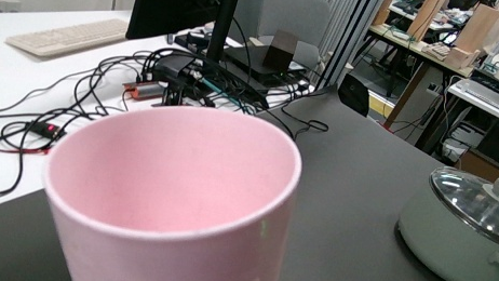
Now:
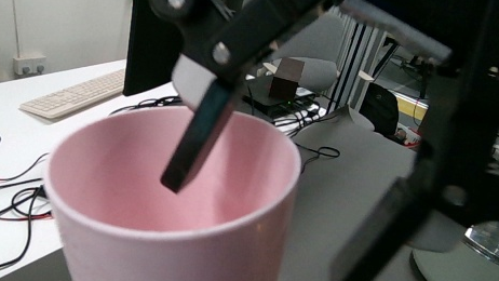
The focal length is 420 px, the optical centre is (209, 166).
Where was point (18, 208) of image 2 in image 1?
[9, 139]
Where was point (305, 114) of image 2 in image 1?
[296, 87]
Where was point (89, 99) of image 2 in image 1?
[80, 43]
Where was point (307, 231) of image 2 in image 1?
[300, 195]
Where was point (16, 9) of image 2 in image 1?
out of view
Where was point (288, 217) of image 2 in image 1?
on the gripper
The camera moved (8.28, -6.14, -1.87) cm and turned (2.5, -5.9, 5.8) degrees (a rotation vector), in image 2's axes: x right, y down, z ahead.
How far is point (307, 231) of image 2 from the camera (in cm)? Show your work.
In image 1: (300, 195)
Lens distortion: small
With the camera's turn undone = (300, 195) rotated by (-2.5, 5.9, -5.8) degrees = (350, 203)
Parallax in x = 350 - 307 = 43 px
Pixels from centre = 350 - 209 = 141 px
Depth = (focal length * move right - pixels from centre * move ahead) / parallax = (420 * 8.28 - 141 * (-1.87)) / 43 = (3477.6 - (-263.67)) / 43 = 3741.27 / 43 = 87.0 cm
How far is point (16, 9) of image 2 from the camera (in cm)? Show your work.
In image 1: out of view, so can't triangulate
Depth: about 219.1 cm
